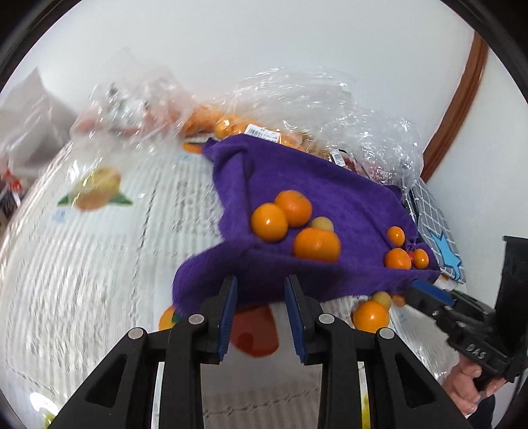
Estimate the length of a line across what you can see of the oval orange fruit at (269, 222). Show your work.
True size ≈ 3.5 cm
Edges: (256, 209), (284, 237)
Size in the image = √((284 − 256)² + (237 − 209)²) = 40 px
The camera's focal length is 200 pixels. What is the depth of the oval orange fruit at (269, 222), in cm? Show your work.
Depth = focal length × true size / size in the image = 200 × 3.5 / 40 = 17.5 cm
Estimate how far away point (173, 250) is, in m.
0.153
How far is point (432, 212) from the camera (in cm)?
40.5
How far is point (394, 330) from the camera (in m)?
0.171
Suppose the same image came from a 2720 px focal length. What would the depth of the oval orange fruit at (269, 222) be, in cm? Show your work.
Depth = focal length × true size / size in the image = 2720 × 3.5 / 40 = 238.0 cm
